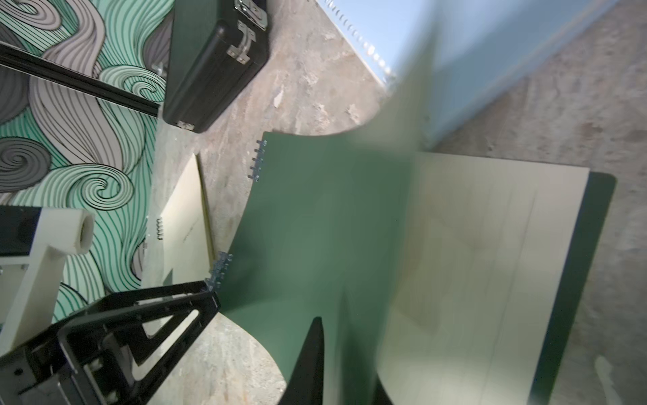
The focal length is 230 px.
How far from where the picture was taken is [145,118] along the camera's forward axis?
0.697 meters

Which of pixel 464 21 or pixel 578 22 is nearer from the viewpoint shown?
pixel 578 22

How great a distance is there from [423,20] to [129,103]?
835 millimetres

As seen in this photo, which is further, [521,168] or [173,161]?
[173,161]

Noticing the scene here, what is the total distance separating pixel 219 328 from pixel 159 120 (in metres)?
0.633

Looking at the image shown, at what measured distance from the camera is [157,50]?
0.568m

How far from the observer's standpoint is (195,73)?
11.51 inches

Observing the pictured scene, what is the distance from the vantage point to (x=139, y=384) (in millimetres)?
143

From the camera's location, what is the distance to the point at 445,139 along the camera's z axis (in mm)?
140

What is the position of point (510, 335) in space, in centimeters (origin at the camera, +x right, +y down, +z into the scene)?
(8.6, 6.0, 10.8)

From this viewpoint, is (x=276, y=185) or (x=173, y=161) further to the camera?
(x=173, y=161)

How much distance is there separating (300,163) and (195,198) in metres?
0.250

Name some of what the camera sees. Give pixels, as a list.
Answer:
- green cover (314,227)

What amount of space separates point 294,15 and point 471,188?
0.892 feet

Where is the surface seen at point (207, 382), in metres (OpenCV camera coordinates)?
(-0.152, 0.211, 0.283)

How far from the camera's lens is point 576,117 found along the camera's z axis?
10.5 centimetres

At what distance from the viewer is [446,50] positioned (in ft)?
0.476

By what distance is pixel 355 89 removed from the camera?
7.57 inches
